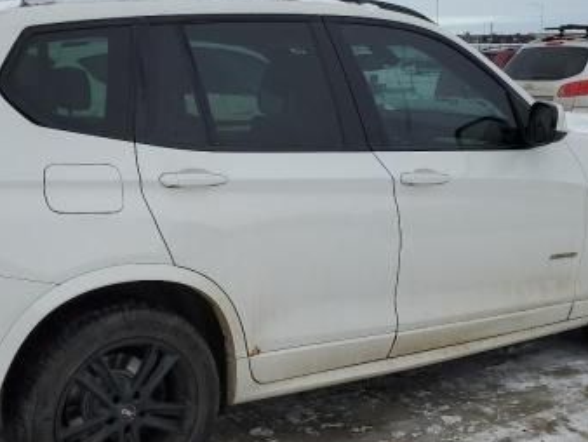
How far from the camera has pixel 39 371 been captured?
2.95 m

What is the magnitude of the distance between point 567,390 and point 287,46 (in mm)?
2179

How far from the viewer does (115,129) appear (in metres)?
3.11

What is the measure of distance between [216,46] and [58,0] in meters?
0.59

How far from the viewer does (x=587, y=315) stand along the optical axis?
15.4ft

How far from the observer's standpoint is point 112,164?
9.98ft

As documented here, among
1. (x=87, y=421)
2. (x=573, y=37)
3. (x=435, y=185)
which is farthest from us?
(x=573, y=37)

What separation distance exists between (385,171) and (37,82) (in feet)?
4.58

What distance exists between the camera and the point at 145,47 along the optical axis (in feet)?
10.7

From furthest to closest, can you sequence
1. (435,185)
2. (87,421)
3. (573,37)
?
(573,37), (435,185), (87,421)

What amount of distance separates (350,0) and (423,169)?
0.80 meters

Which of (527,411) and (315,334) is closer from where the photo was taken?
(315,334)

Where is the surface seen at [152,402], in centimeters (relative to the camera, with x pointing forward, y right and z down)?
(322, -50, 64)

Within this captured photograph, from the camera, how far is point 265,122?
3468 millimetres

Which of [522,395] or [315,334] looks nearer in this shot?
[315,334]

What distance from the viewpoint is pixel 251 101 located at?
136 inches

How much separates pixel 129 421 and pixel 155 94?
3.75ft

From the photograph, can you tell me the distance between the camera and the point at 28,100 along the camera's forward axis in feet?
9.78

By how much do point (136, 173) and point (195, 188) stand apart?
0.22 metres

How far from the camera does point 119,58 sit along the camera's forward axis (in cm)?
321

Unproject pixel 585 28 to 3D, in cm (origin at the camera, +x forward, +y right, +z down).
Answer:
(1323, 397, -263)

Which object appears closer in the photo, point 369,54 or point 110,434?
point 110,434

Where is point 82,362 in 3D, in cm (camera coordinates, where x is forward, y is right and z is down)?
(301, -70, 47)
